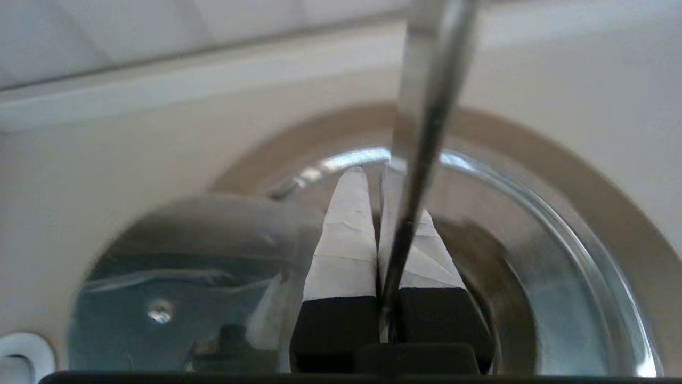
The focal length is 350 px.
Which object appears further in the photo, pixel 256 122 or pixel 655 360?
pixel 256 122

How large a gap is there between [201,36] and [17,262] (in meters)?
0.22

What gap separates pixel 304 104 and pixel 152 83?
12.5 cm

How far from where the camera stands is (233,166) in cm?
25.3

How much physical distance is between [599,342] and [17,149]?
17.72 inches

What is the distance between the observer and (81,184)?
0.27 meters

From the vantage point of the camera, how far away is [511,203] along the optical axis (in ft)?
0.72

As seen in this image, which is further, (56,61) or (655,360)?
(56,61)

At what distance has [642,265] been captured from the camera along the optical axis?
193mm

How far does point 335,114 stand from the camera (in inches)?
10.21

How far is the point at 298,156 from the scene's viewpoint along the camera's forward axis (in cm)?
24.7

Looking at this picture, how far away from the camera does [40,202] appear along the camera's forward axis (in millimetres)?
271

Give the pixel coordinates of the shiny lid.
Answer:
(186, 266)

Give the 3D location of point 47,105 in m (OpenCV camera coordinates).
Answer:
(-0.248, -0.076, 0.290)

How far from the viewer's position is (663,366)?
6.85 inches

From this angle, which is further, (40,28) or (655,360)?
(40,28)

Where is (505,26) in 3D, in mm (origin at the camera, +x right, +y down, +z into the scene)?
(126, -130, 263)

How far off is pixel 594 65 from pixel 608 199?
0.11m
